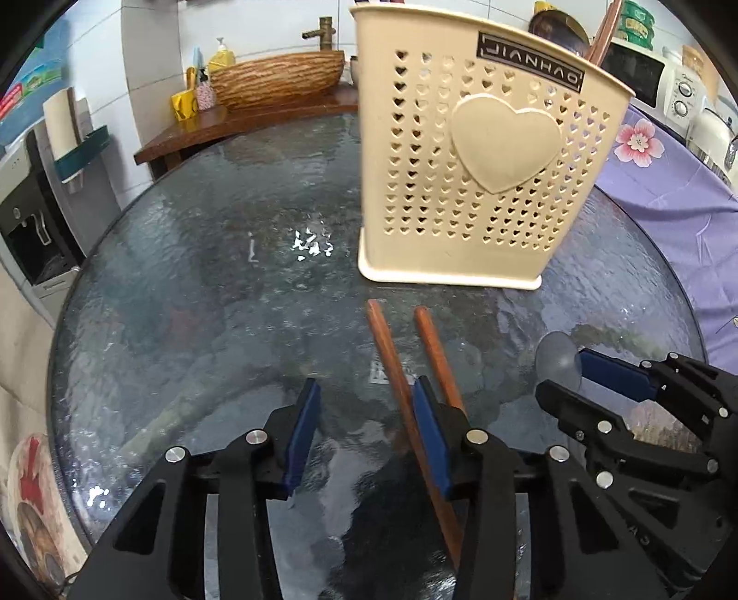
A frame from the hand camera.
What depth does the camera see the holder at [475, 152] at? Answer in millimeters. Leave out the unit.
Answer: 108
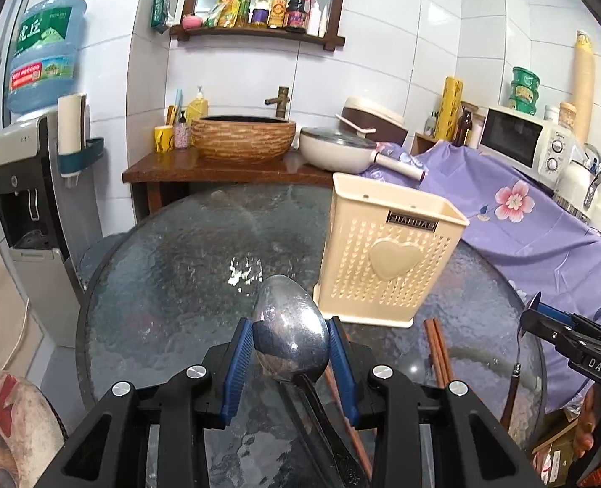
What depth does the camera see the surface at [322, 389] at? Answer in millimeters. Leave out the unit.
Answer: 220
